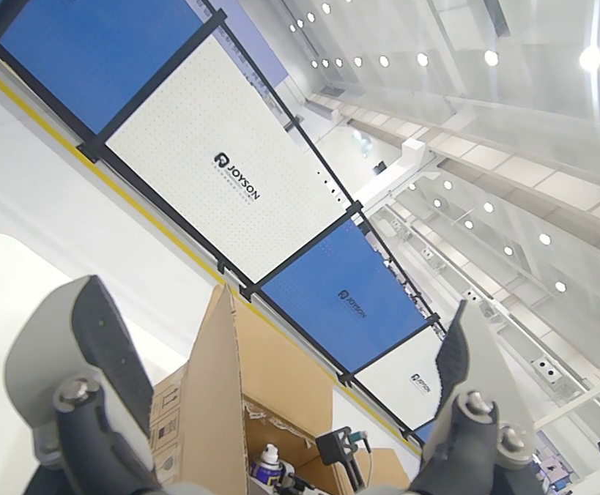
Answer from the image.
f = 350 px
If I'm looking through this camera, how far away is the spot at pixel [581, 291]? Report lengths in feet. about 20.1 feet
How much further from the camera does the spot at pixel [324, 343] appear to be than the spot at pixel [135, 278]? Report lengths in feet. about 4.6 feet
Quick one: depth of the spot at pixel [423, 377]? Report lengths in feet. about 11.9 feet
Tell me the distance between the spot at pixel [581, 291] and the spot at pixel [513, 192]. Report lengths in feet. about 6.9 feet
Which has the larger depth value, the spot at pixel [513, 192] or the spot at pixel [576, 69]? the spot at pixel [513, 192]
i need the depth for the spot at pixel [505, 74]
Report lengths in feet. about 19.3 feet
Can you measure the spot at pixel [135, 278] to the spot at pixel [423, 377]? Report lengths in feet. about 10.2 feet
